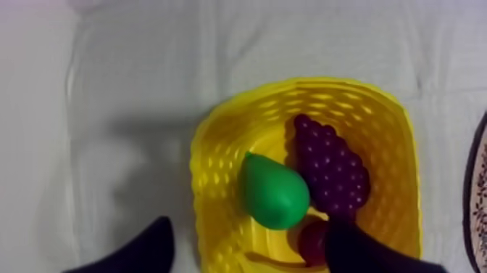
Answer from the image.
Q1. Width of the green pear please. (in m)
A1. Just about 0.082 m.

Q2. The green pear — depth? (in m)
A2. It's 0.272 m away.

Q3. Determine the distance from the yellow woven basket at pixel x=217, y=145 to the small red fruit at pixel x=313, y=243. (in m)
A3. 0.153 m

